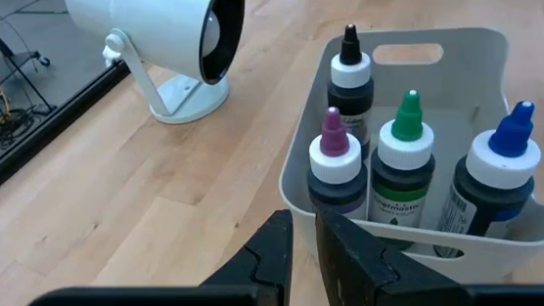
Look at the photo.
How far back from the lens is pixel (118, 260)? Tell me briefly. Maybe 26.4 cm.
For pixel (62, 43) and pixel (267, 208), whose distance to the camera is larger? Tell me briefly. Pixel (62, 43), I'd say.
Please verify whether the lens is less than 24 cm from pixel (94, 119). no
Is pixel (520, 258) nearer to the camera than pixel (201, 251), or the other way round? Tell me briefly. Pixel (520, 258) is nearer the lens.
